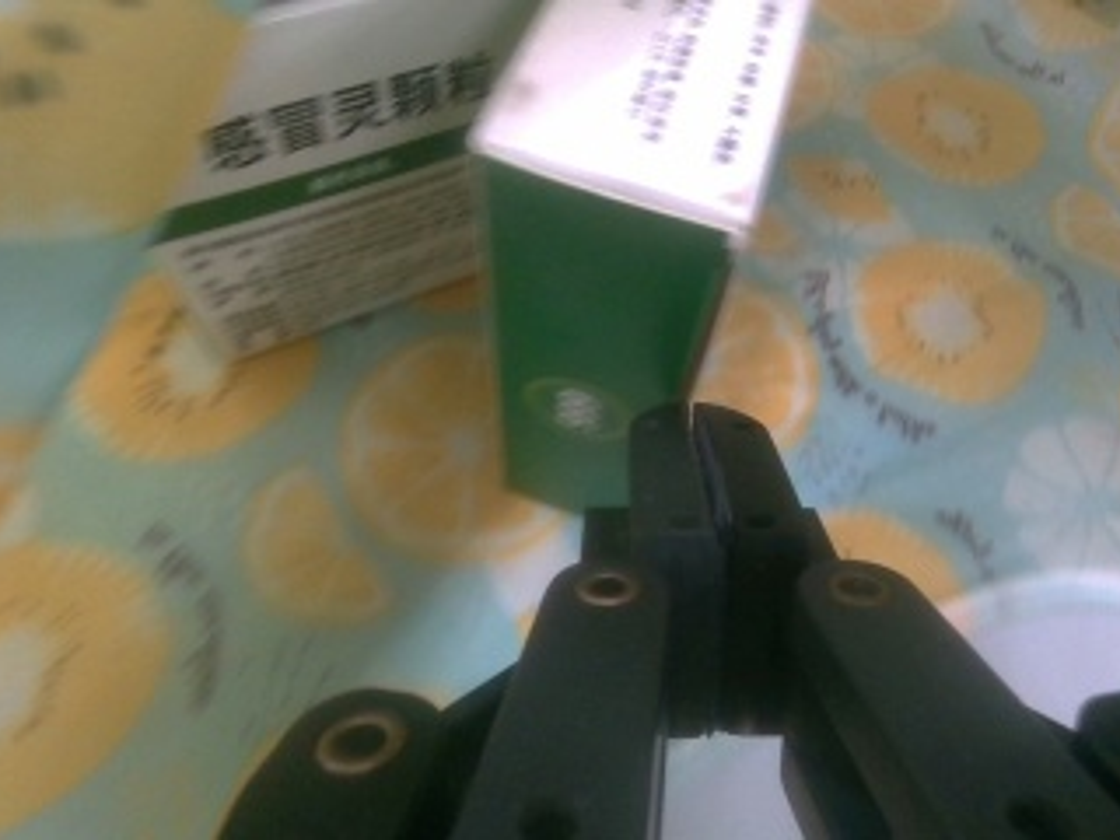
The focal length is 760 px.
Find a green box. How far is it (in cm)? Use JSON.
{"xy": [624, 134], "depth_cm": 7.7}
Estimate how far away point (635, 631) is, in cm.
6.5
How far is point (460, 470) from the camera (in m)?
0.15
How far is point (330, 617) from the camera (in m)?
0.14
